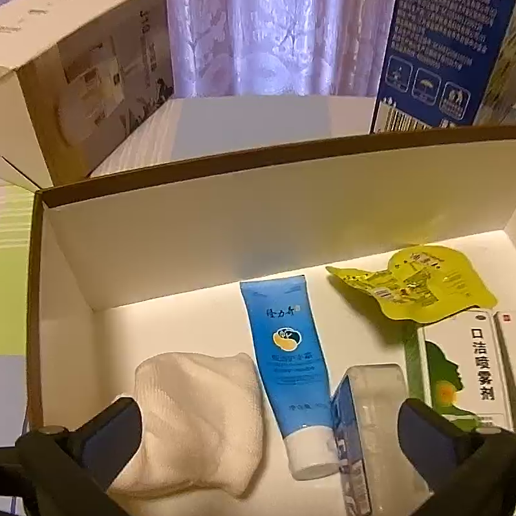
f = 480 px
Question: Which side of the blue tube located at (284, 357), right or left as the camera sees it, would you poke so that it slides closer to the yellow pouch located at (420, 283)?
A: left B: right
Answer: A

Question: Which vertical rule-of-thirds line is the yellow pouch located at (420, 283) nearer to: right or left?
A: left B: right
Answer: B

